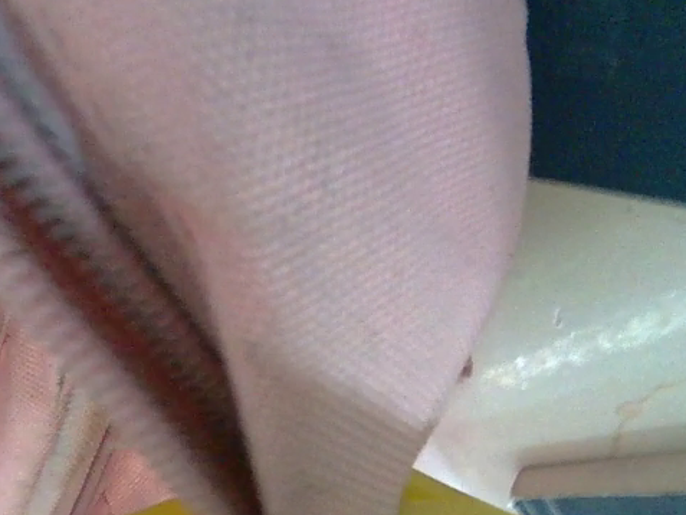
How far is the spot at (311, 266) from me, looking through this camera? (in cm) approximately 5.0 centimeters
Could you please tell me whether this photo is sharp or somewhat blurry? The photo is somewhat blurry and grainy, especially on the left side.
Estimate the true distance between the spot at (193, 471) and the zip teeth seen at (32, 292). (in cm) approximately 2.2 centimeters
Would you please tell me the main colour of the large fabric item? Pale pink.
How far does the camera sit from the zip teeth seen at (32, 292)? (in cm) approximately 4.4 centimeters
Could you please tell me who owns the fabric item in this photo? I'm sorry, but I can't tell who owns it from the photo.
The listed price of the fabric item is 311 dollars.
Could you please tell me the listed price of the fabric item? The listed price is 311 dollars.
